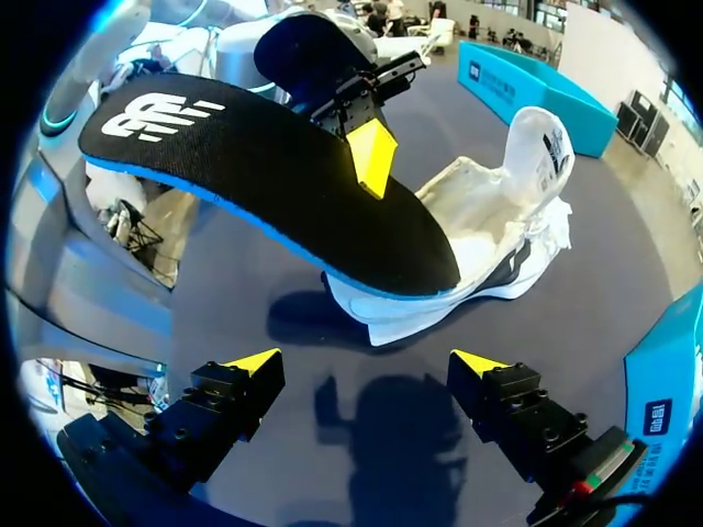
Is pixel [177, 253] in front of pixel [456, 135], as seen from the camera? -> nope
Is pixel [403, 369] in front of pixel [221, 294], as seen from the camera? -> yep
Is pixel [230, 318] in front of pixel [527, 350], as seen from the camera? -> nope
